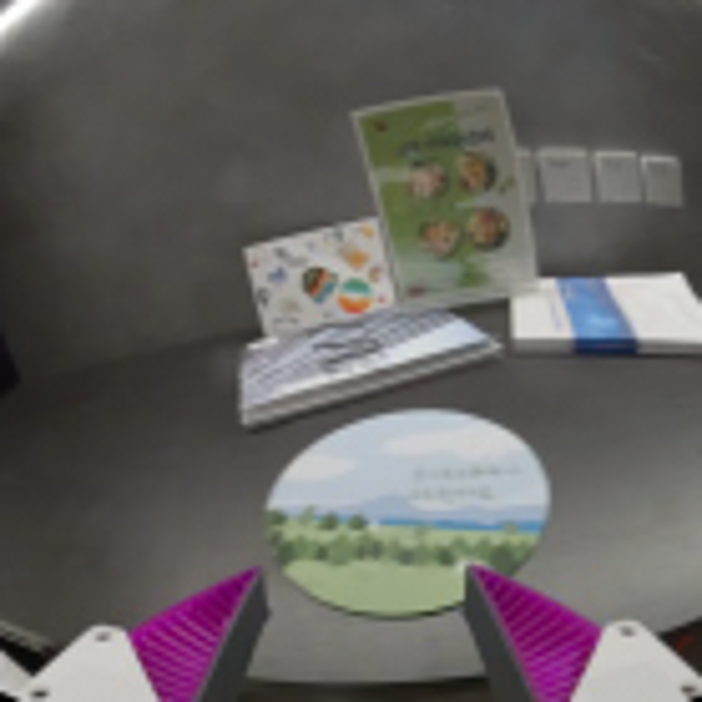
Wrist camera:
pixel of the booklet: (356, 356)
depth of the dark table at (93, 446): 0.508 m.
